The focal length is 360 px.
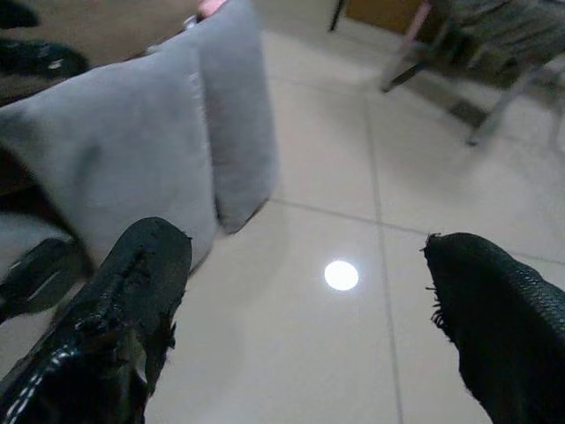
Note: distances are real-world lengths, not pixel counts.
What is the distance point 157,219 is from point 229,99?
0.558 metres

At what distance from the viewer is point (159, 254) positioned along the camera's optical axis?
0.266 ft

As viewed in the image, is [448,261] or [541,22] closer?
[448,261]

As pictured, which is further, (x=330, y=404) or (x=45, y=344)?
(x=330, y=404)

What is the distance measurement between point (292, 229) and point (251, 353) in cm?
29.3

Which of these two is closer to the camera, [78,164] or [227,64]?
[78,164]

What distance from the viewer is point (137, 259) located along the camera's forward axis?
0.074 meters

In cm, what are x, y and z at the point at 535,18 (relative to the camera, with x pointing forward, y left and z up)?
(93.1, -65.4, 49.1)

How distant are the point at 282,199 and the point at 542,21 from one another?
2.662 feet

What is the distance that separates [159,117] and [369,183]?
0.637 metres

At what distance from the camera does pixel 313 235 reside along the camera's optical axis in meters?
0.827

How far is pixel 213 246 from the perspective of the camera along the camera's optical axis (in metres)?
0.754

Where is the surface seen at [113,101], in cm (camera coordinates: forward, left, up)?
(40.1, 18.8, 12.1)

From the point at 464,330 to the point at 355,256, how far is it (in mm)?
747

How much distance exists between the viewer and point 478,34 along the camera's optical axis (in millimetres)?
1041

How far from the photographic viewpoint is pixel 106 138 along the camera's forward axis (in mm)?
407

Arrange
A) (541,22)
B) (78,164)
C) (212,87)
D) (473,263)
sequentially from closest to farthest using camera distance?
(473,263) < (78,164) < (212,87) < (541,22)

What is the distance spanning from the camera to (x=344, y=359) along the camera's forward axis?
26.19 inches

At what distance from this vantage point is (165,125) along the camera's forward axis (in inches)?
18.78

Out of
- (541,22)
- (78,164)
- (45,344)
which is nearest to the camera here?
(45,344)

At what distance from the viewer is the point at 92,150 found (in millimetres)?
401

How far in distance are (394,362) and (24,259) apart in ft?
2.032

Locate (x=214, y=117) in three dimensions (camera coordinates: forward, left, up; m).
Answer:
(0.605, 0.113, 0.153)
